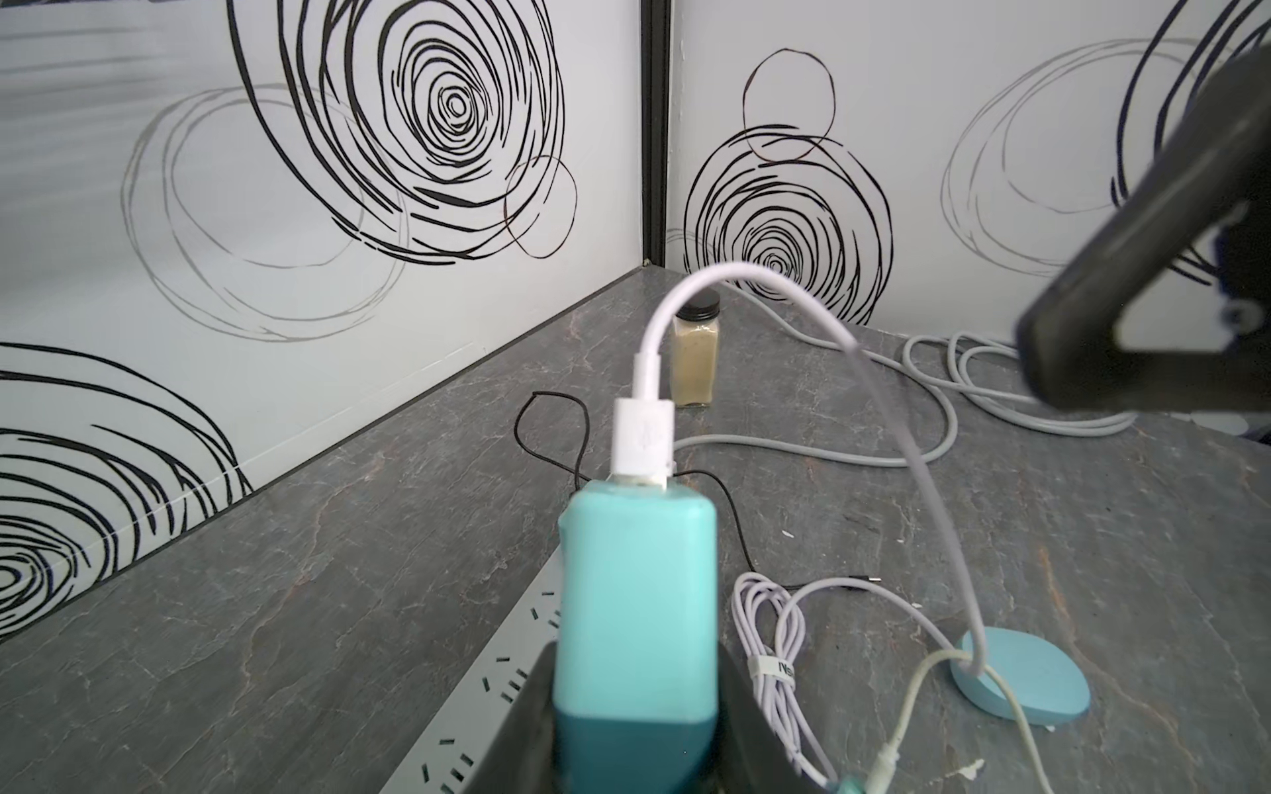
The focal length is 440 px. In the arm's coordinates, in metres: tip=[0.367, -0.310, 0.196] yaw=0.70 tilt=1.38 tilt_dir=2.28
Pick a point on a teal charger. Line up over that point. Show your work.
Teal charger: at (637, 676)
Spot straight below the gripper: (632, 653)
Offset right in the image ~ 0.001 m
Offset up in the image ~ -0.014 m
Image right, in the arm's axes = (cos(yaw), sin(yaw)) = (cos(0.70), sin(0.70)) = (0.765, 0.644)
Image up, in the arm's axes = (-sin(yaw), cos(yaw)) = (-0.644, 0.765)
Move = offset right * image right + offset up * image up = 0.001 * (0.765, 0.644) + (-0.014) * (-0.644, 0.765) = (0.010, -0.010) m
New position = tip + move = (0.367, -0.310) + (0.010, -0.010) = (0.377, -0.320) m
Length of the move = sqrt(0.010**2 + (-0.010)**2) = 0.014 m
Lined up already (within 0.02 m)? 0.014 < 0.02, so yes
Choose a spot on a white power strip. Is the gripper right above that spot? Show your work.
White power strip: at (443, 759)
Spot straight below the gripper: (632, 653)
Offset right in the image ~ -0.095 m
Offset up in the image ~ 0.027 m, after correcting for the viewing angle (in raw pixels, the point is below the landing spot)
Image right, in the arm's axes = (cos(yaw), sin(yaw)) = (cos(0.70), sin(0.70)) = (0.765, 0.644)
Image up, in the arm's axes = (-sin(yaw), cos(yaw)) = (-0.644, 0.765)
Move = offset right * image right + offset up * image up = -0.095 * (0.765, 0.644) + 0.027 * (-0.644, 0.765) = (-0.090, -0.041) m
New position = tip + move = (0.367, -0.310) + (-0.090, -0.041) = (0.277, -0.351) m
Length of the move = sqrt((-0.090)**2 + (-0.041)**2) = 0.099 m
Lined up (within 0.02 m)? 0.099 >= 0.02, so no
